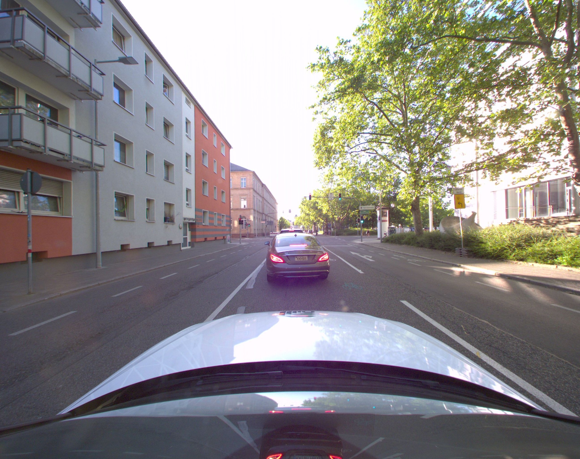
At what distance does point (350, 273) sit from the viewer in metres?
7.40

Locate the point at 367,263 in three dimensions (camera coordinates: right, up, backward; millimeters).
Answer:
(3349, -1571, -9912)

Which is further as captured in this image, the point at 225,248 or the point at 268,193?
the point at 268,193

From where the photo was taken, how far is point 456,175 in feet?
48.7

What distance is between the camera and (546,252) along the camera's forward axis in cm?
768

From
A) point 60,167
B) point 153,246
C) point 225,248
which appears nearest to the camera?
point 60,167

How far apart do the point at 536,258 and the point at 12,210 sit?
17809 millimetres

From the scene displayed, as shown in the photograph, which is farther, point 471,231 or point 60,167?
point 471,231

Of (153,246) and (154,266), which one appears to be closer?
(154,266)

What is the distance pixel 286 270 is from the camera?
565 cm

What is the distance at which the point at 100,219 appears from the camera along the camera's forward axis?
9.33m

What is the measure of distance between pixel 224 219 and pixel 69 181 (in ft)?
58.2

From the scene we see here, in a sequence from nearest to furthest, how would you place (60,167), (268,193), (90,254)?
(60,167) < (90,254) < (268,193)

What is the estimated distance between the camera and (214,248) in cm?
1920

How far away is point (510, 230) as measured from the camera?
980 cm

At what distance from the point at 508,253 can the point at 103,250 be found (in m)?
17.3

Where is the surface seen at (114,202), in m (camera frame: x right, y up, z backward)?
(-8.44, 1.19, -10.20)

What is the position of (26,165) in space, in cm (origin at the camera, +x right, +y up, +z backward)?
(-847, 196, -686)

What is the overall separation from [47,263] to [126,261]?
3502 mm

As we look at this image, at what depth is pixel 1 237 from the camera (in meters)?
6.26

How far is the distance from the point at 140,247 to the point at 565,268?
18.0 meters

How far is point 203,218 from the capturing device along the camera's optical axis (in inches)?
821

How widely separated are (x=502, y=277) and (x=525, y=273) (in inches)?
31.6
